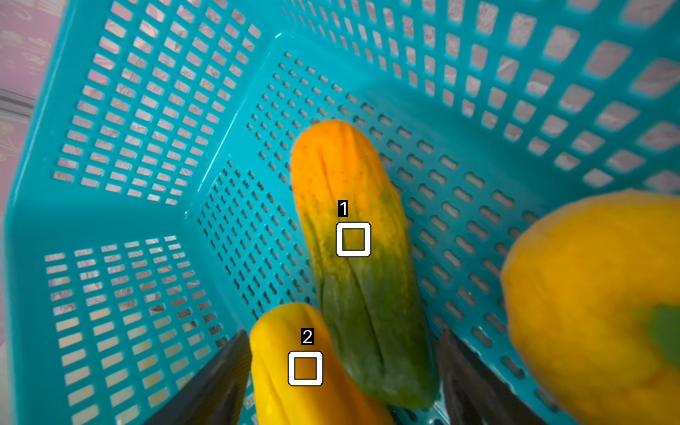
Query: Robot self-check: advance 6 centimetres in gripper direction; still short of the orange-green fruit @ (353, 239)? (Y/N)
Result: N.
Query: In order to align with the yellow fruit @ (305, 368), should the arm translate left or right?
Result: Left.
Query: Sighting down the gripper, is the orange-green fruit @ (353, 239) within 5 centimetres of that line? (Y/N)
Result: Y.
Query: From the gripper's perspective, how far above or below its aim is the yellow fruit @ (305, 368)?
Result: Down by 2.3 centimetres.
